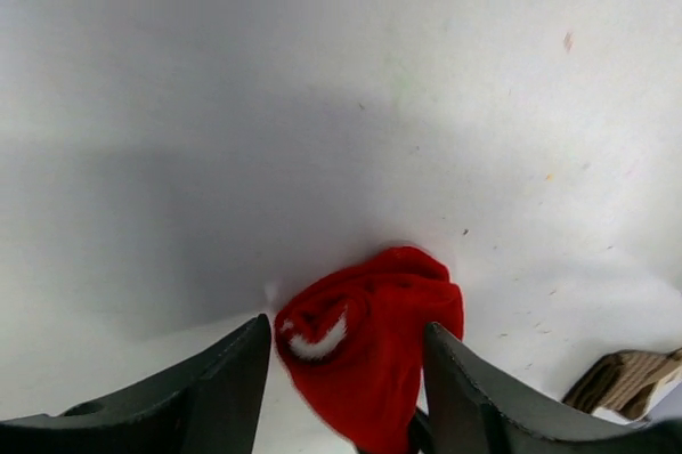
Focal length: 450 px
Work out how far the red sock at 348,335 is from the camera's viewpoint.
154 mm
